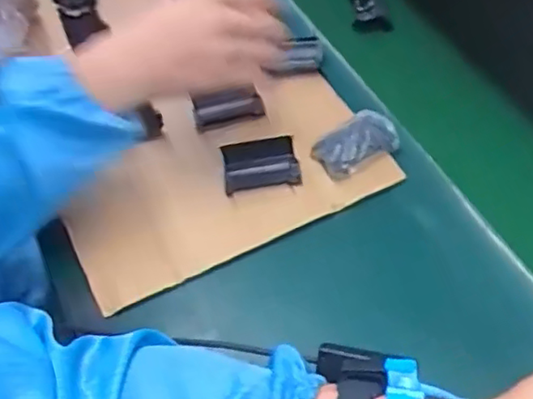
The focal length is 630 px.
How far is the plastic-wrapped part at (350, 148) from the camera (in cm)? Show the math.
Endpoints: (314, 159), (391, 120)
Actual size ≈ 8.1 cm
Size in pixels = sqrt((391 - 314)^2 + (159 - 120)^2) = 86 px
Depth = focal length * actual size / size in pixels = 630 * 8.1 / 86 = 59.3 cm
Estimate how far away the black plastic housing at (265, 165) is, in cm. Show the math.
Endpoints: (224, 174), (298, 161)
Actual size ≈ 7.0 cm
Size in pixels = sqrt((298 - 224)^2 + (174 - 161)^2) = 75 px
Depth = focal length * actual size / size in pixels = 630 * 7.0 / 75 = 58.8 cm
